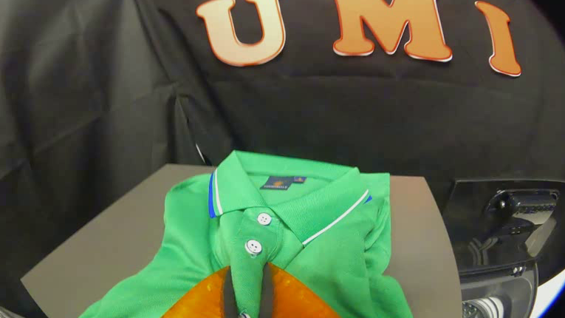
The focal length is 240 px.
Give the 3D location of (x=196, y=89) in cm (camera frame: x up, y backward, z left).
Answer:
(33.5, -91.2, 34.4)

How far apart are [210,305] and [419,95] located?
79.5cm

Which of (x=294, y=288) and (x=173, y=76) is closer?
(x=294, y=288)

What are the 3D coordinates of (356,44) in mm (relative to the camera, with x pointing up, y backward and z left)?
(403, -643, -237)

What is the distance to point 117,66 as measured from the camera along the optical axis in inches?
27.49

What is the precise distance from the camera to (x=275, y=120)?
885 mm

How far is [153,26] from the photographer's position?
0.768 m

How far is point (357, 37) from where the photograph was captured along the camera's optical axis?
629mm

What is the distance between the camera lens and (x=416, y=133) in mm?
715

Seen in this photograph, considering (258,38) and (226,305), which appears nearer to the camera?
(226,305)

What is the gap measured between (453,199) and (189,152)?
1110mm

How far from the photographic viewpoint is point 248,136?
0.971 m

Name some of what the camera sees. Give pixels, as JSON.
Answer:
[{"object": "washing machine", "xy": [498, 311]}, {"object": "green polo shirt", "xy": [339, 253]}, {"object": "flat grey table", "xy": [103, 261]}]

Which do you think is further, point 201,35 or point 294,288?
point 201,35

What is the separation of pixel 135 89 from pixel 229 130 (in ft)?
1.434

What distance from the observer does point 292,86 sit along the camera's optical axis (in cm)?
79.0

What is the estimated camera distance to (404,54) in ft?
1.988

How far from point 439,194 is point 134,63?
1298 millimetres
